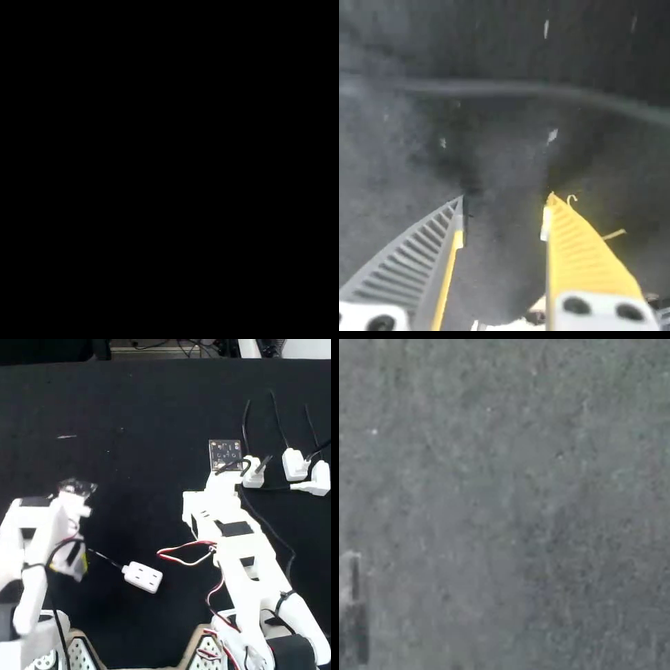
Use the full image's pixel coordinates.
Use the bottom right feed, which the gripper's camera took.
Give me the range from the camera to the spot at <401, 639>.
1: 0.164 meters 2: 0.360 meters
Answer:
1
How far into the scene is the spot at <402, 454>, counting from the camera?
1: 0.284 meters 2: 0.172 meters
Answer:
2
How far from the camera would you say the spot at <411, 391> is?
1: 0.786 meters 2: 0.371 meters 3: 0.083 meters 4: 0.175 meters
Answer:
4
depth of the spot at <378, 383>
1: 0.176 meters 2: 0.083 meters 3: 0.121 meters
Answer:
1
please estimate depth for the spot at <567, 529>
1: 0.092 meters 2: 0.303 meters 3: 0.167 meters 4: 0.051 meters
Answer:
3
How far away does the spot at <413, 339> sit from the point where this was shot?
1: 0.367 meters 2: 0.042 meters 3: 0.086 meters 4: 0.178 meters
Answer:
4
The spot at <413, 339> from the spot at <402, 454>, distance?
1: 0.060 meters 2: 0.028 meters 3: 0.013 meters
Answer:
2
